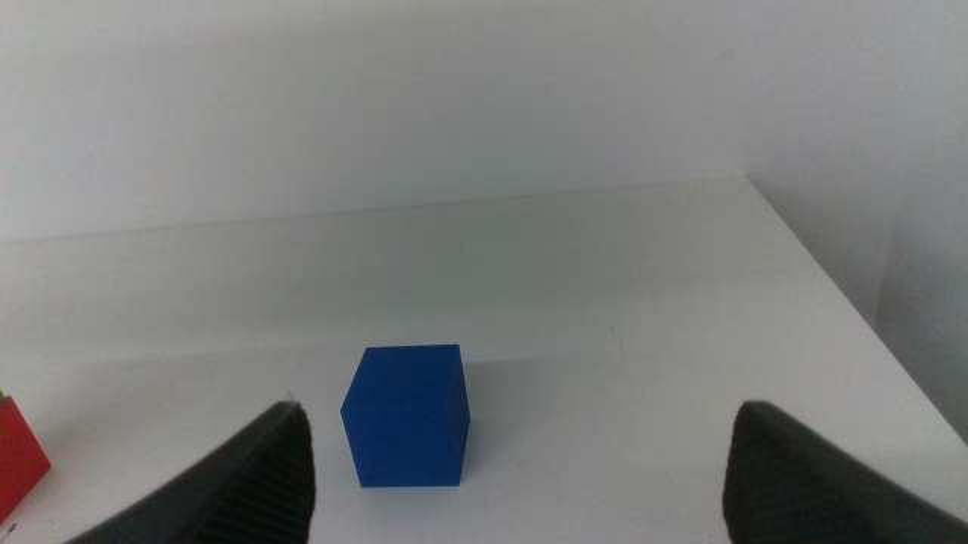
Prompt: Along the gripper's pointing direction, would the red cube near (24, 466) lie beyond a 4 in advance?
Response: yes

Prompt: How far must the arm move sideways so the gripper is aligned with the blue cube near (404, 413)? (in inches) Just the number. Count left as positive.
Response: 1.6

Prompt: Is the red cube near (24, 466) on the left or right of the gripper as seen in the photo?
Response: left

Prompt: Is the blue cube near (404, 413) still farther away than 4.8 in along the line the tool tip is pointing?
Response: yes

